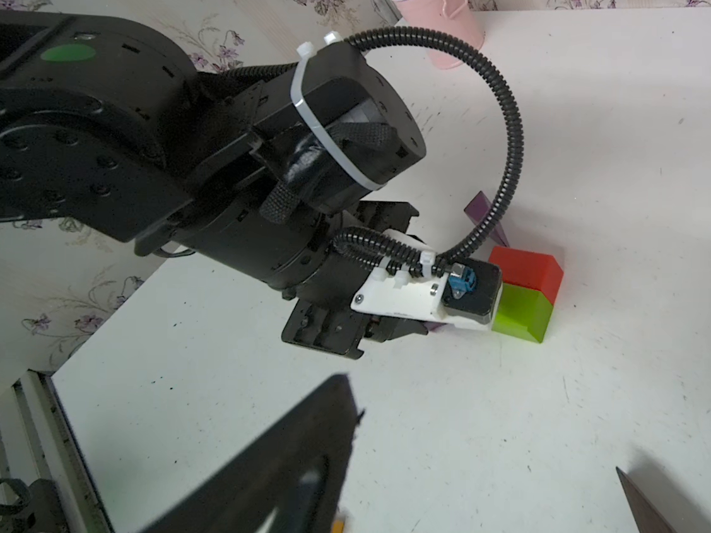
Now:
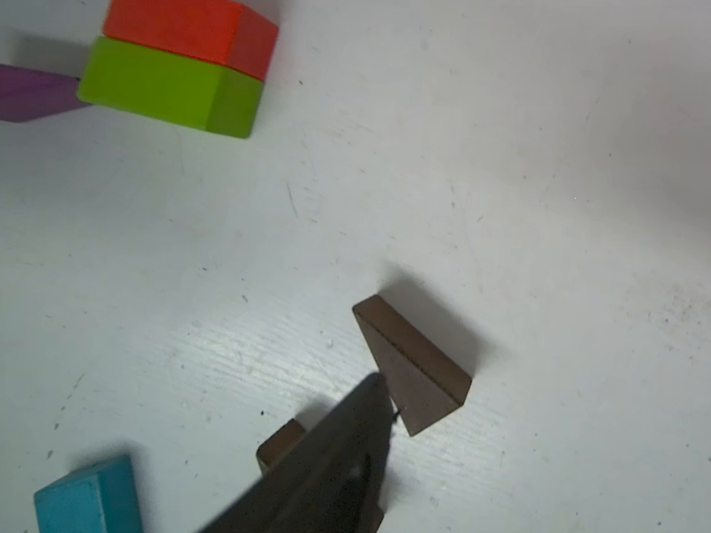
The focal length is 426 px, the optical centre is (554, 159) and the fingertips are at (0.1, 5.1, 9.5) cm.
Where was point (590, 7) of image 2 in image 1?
out of view
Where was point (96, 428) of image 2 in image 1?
out of view
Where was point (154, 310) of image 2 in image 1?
[469, 471]
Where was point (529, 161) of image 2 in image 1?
out of view
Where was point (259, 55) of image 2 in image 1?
[553, 287]
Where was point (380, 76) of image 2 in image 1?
[625, 298]
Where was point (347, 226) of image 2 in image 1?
[603, 412]
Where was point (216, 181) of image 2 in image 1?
[519, 373]
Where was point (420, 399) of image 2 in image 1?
out of view
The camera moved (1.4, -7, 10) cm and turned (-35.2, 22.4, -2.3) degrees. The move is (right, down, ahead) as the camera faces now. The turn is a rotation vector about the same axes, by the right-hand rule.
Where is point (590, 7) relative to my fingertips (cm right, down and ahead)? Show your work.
Same point in image 1: out of view, so can't triangulate
Estimated depth ≈ 24.6 cm
Right of the camera ≈ 2.1 cm
Down from the camera ≈ -8.2 cm
Offset = (right, down, depth) - fingertips = (2.1, -8.2, 24.6) - (0.1, 5.1, 9.5) = (2.0, -13.3, 15.1) cm
Between the fingers? no
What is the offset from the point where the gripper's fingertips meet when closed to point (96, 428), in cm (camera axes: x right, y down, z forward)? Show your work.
Same point in image 1: out of view, so can't triangulate
Estimated depth ≈ 20.8 cm
Right of the camera ≈ -22.5 cm
Down from the camera ≈ 12.3 cm
Offset = (right, down, depth) - fingertips = (-22.5, 12.3, 20.8) - (0.1, 5.1, 9.5) = (-22.6, 7.2, 11.3) cm
Between the fingers? no
